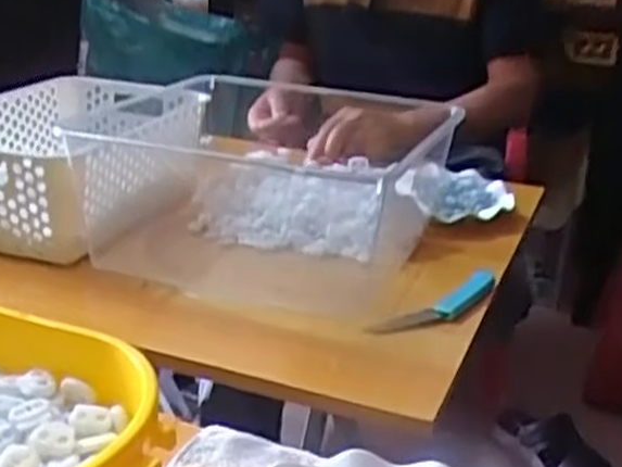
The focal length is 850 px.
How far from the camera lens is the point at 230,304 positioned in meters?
0.765

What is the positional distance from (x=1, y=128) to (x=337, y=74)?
0.932 m

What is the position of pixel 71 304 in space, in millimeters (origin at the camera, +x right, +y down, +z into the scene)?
(-209, 62, 740)

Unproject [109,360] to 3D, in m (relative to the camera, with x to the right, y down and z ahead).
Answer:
(-0.109, 0.068, 0.457)

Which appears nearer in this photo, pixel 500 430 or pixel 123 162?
pixel 123 162

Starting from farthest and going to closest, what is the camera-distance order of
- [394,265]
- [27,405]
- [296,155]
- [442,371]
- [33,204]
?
[296,155], [394,265], [33,204], [442,371], [27,405]

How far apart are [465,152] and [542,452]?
0.498 meters

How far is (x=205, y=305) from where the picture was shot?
752 mm

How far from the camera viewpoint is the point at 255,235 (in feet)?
2.940

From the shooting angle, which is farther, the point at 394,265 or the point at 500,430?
the point at 500,430

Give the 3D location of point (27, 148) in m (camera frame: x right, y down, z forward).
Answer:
(-0.318, -0.096, 0.953)

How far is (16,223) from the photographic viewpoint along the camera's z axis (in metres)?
0.780

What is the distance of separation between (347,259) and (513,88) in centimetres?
74.7

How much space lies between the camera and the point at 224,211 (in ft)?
3.007

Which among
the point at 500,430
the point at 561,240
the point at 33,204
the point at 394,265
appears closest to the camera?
the point at 33,204

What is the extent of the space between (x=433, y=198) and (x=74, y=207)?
41.8cm

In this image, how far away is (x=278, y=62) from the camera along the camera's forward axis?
1602mm

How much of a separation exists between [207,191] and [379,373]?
338mm

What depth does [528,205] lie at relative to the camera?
1020mm

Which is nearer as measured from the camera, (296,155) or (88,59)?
(296,155)

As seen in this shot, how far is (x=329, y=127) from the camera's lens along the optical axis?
1241mm

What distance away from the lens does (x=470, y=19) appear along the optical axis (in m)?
1.522

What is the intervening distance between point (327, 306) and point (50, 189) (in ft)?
0.935
